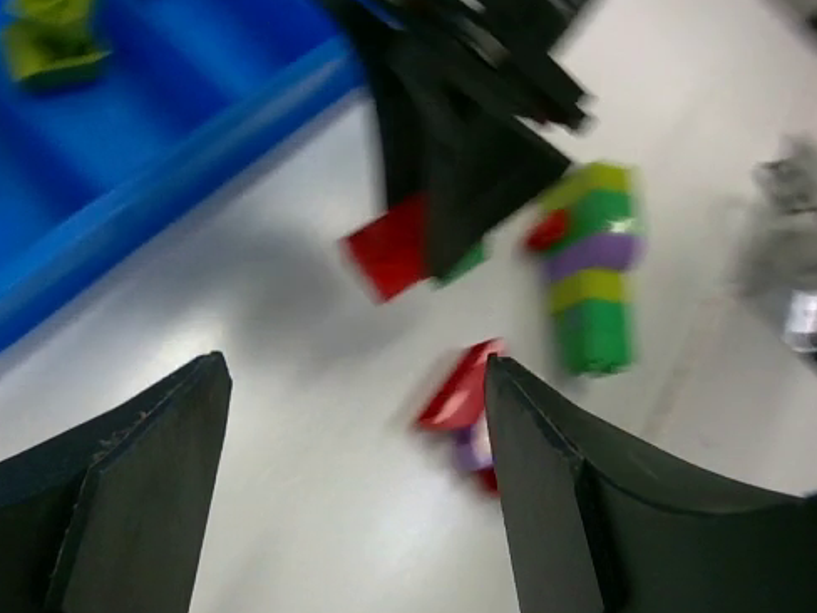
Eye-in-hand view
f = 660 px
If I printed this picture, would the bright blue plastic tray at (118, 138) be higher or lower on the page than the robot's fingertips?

In the picture, the bright blue plastic tray at (118, 138) appears higher than the robot's fingertips.

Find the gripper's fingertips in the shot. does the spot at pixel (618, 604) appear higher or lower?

The spot at pixel (618, 604) is lower in the shot.

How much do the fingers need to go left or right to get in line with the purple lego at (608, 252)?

Looks like 14.6 cm right.

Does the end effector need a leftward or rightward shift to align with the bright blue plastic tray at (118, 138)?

Left for the bright blue plastic tray at (118, 138).

